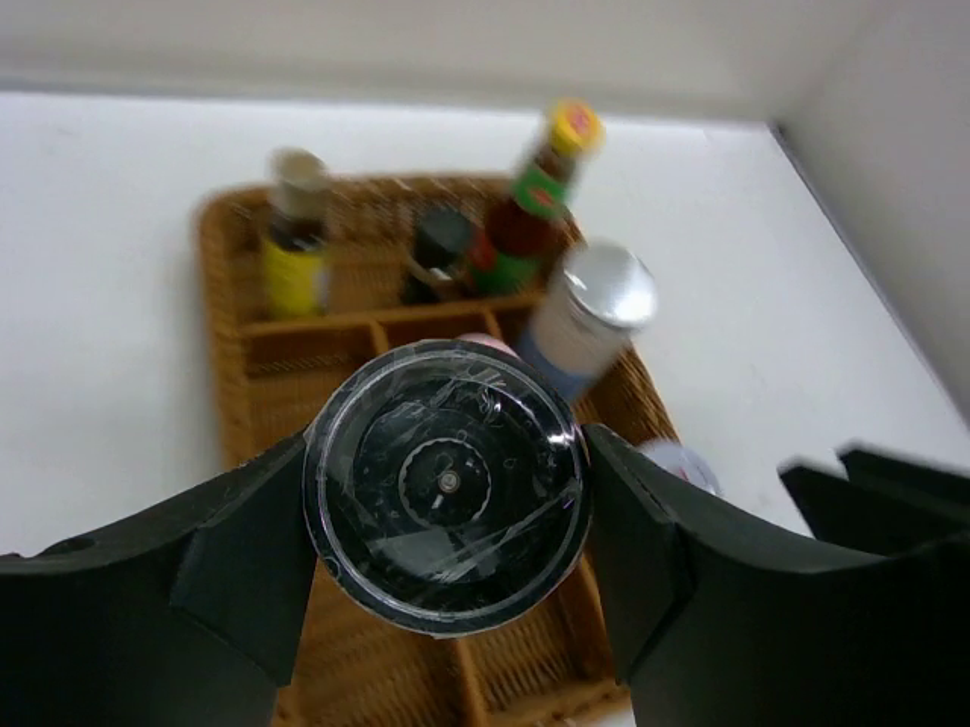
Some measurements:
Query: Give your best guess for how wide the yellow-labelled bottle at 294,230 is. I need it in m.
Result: 0.042 m.
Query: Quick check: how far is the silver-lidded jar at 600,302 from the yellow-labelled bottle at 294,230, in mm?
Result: 181 mm.
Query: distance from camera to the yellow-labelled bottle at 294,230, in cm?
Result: 34.4 cm.
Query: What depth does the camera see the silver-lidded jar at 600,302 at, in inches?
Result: 13.1 in.
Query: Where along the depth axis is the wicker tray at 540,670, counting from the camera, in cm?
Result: 37.3 cm.
